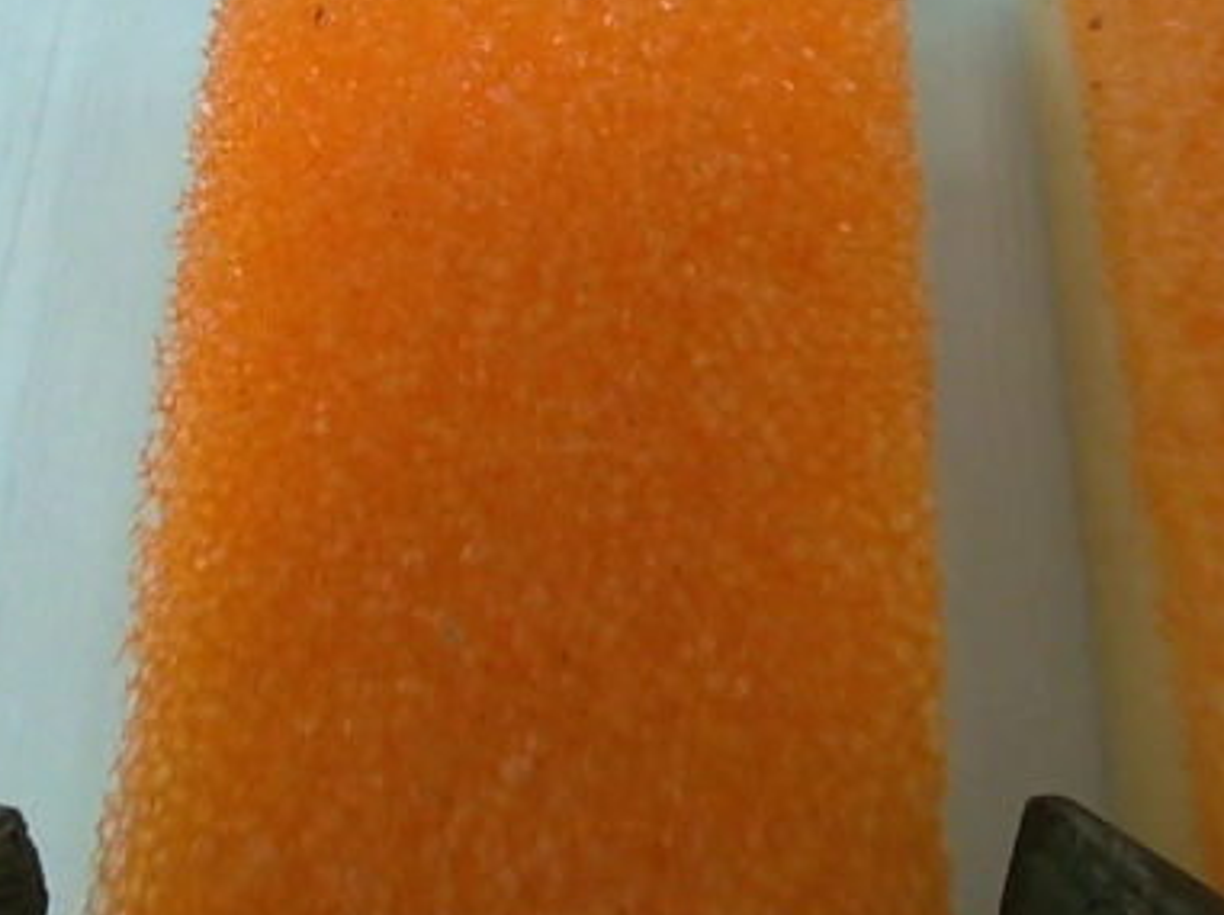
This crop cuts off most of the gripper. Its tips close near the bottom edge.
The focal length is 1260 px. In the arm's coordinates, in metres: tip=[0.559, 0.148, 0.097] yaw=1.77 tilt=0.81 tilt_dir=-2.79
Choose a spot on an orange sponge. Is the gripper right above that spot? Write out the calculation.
Orange sponge: at (534, 508)
Going straight down, the gripper lands at: (525, 871)
Gap right in the image ≈ 0.002 m
Gap up in the image ≈ 0.028 m
Image right, in the arm's axes = (cos(yaw), sin(yaw)) = (cos(1.77), sin(1.77)) = (-0.198, 0.980)
Image up, in the arm's axes = (-sin(yaw), cos(yaw)) = (-0.980, -0.198)
Move = gap right · image right + gap up · image up = 0.002 · (-0.198, 0.980) + 0.028 · (-0.980, -0.198) = (-0.028, -0.004) m
New position = tip + move = (0.559, 0.148) + (-0.028, -0.004) = (0.531, 0.144) m
Length of the move = √((-0.028)² + (-0.004)²) = 0.028 m
Lined up (within 0.02 m)? 0.028 ≥ 0.02, so no
